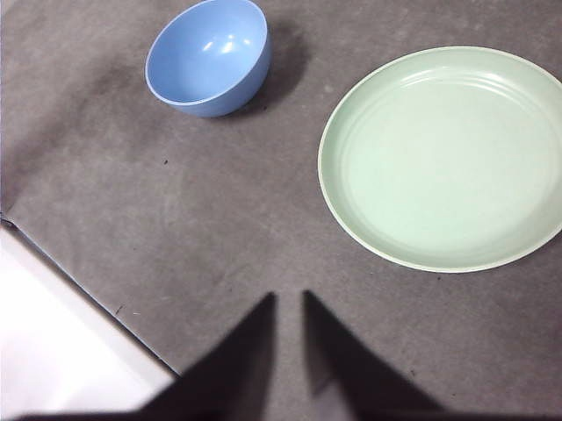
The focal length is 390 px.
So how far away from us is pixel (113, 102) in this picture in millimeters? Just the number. 488
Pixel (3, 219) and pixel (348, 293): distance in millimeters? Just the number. 418
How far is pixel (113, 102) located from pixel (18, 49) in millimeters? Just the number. 247
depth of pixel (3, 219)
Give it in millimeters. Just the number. 470
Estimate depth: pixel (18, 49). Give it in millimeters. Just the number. 596
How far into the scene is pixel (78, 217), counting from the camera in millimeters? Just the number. 433
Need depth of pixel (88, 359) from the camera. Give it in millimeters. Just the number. 365
